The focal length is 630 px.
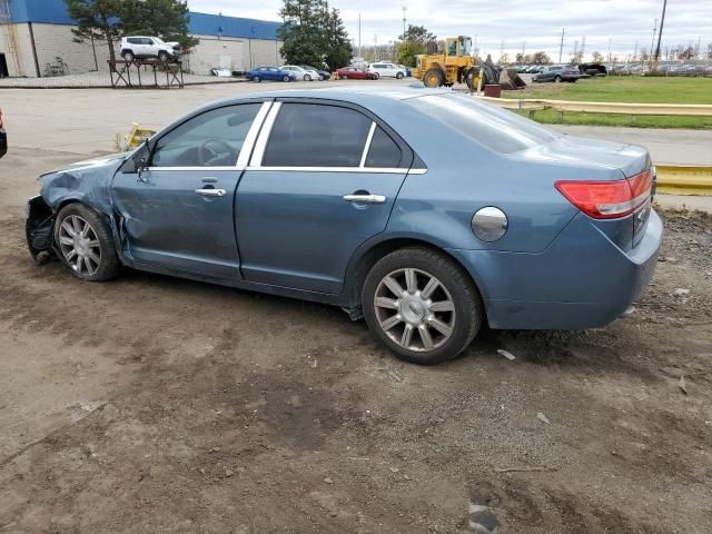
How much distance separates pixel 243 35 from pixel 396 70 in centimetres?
2102

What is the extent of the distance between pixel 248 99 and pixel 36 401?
7.73ft

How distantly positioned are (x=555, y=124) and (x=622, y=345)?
1468cm

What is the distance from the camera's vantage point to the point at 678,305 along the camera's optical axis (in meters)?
4.73

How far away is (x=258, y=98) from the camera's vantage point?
4371mm

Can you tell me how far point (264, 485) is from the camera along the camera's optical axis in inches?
110

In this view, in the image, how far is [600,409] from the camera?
3348 millimetres

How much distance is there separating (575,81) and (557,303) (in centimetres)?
5094

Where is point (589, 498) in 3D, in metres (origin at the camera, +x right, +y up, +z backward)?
(0.99, -0.99, -2.68)

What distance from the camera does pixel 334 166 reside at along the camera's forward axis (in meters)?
3.93

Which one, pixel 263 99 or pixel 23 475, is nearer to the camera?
pixel 23 475

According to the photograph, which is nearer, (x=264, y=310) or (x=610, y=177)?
(x=610, y=177)

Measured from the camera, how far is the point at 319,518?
2.58 m

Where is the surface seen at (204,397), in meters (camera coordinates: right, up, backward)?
(-0.85, -0.73, -3.53)

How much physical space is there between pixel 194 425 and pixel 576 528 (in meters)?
1.89

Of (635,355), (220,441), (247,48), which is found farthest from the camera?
(247,48)

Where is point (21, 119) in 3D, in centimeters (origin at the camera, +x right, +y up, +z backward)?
(-1082, 477, -2033)

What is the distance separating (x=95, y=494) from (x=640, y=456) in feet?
8.16

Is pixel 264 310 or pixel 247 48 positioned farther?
pixel 247 48

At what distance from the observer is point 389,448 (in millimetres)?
3045

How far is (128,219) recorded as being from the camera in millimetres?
4863

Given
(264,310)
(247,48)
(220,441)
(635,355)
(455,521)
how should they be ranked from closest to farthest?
(455,521) < (220,441) < (635,355) < (264,310) < (247,48)

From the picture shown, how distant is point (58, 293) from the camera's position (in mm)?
5145
